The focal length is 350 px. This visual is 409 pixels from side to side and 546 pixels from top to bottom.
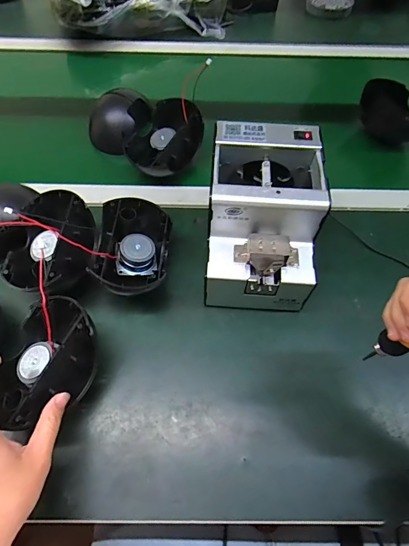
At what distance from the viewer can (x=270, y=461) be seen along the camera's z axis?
374 mm

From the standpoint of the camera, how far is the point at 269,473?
0.367m

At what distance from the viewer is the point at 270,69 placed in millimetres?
1116

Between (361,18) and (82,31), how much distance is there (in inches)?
27.14

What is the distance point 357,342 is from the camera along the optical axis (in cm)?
43.5

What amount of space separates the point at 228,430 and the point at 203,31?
834 mm

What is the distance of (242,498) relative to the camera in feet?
1.163

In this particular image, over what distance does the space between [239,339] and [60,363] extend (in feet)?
0.684

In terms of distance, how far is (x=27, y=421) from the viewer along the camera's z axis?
32.1 centimetres

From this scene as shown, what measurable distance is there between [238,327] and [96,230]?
0.220 m

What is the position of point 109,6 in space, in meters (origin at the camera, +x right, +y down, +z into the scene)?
(-0.195, -0.548, 0.727)

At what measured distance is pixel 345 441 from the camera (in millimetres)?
390

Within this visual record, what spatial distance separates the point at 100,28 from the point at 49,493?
2.736ft

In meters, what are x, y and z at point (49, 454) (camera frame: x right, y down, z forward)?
(-0.134, 0.158, 0.306)

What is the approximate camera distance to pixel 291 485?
364 millimetres

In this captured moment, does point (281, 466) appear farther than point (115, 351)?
No

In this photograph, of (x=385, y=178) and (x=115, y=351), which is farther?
(x=385, y=178)

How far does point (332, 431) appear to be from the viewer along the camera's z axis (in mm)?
396

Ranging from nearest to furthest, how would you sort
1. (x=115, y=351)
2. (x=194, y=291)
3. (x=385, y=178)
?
(x=115, y=351) → (x=194, y=291) → (x=385, y=178)

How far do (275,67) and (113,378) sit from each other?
3.554 feet

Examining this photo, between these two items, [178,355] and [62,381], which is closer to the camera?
[62,381]

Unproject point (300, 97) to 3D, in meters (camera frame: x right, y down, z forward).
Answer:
(0.306, -0.557, 1.121)

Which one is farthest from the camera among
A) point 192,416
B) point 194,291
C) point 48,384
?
point 194,291
